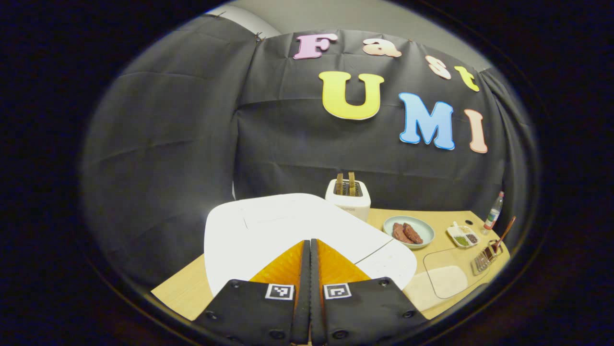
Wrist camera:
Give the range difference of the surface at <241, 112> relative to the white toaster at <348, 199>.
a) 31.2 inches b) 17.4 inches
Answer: b)
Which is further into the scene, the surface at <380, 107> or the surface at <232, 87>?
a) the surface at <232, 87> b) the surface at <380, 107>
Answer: a)
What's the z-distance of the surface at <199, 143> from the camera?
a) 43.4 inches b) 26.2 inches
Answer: b)
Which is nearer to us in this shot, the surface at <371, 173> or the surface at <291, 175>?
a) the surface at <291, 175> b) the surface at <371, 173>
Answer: b)
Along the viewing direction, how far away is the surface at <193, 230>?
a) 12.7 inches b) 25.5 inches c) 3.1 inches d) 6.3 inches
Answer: b)
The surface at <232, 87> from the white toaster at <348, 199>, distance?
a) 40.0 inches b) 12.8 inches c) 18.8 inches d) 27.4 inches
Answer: a)
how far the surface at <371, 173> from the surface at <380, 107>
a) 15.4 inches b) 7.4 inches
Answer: a)
